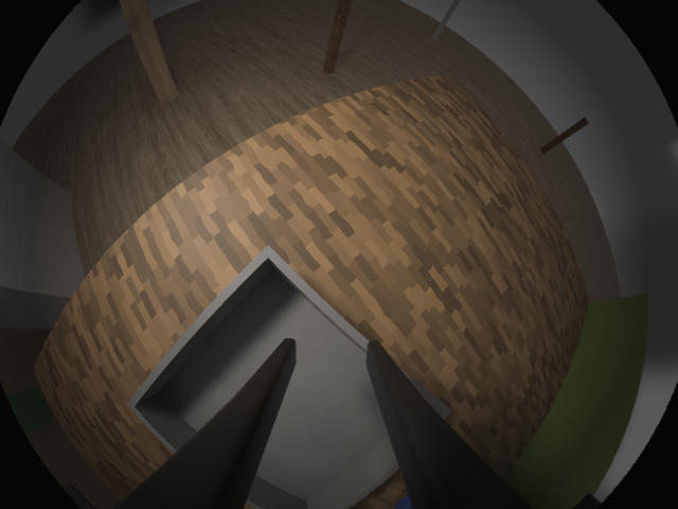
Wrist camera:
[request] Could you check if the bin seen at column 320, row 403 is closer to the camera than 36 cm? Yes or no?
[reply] Yes.
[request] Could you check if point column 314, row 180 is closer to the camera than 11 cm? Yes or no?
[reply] No.
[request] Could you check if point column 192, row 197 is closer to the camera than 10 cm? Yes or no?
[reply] No.
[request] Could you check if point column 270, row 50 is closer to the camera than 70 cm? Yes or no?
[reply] No.
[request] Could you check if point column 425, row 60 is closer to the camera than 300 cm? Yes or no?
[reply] Yes.
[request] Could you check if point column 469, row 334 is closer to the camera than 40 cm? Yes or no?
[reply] Yes.
